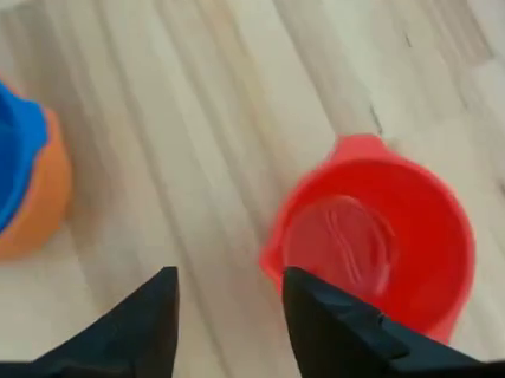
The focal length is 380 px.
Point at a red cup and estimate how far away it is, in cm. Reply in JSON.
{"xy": [371, 229], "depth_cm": 18.9}
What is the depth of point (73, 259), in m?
0.194
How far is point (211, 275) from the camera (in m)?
0.192
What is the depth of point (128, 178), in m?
0.198
